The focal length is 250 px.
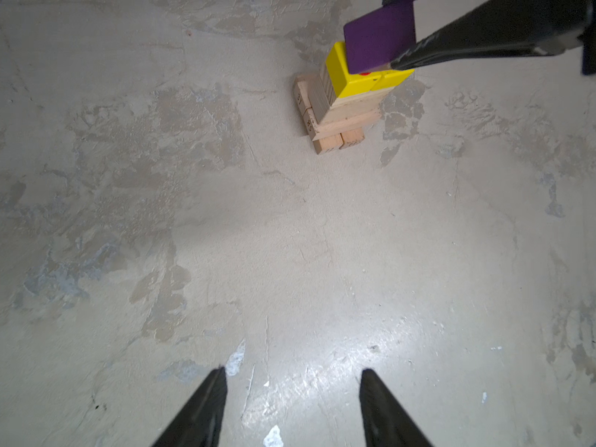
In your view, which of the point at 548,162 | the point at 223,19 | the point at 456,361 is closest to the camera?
the point at 223,19

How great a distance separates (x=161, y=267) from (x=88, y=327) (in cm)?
6.7

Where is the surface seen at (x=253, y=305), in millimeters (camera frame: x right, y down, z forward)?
(-41, 69, 229)

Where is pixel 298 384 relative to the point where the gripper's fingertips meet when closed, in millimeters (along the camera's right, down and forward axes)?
(2, 88, 136)

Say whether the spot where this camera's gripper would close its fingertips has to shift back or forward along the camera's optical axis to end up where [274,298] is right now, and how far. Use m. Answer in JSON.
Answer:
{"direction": "forward", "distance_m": 0.138}

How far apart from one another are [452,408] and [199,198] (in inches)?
12.63

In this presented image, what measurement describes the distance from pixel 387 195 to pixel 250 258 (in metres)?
0.158

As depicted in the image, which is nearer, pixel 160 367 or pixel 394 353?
pixel 160 367

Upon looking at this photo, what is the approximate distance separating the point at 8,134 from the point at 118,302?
15.5 cm

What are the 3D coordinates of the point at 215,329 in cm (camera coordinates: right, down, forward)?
(-7.2, 8.5, 21.9)

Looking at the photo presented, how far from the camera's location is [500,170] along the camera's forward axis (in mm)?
317

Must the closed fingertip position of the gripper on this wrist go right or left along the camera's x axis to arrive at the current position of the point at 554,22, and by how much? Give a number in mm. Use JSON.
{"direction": "right", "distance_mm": 97}

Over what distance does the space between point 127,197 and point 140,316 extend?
0.094m

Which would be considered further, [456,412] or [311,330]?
[456,412]

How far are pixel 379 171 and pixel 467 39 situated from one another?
0.162 m

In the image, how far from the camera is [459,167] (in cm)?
30.1

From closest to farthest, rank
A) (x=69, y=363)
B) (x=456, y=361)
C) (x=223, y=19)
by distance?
1. (x=69, y=363)
2. (x=223, y=19)
3. (x=456, y=361)

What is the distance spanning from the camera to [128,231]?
0.691 feet

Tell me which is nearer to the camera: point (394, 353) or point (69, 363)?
point (69, 363)

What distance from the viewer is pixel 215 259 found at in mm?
225

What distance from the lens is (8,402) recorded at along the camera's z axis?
0.181 metres

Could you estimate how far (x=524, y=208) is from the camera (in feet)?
1.046

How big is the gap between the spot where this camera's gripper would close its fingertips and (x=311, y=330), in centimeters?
15.1

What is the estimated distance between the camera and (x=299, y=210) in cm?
24.8

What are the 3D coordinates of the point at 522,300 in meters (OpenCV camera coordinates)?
(0.263, 0.084, 0.303)

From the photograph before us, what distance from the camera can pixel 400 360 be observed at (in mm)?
258

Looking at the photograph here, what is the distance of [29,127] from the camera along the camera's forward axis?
0.656ft
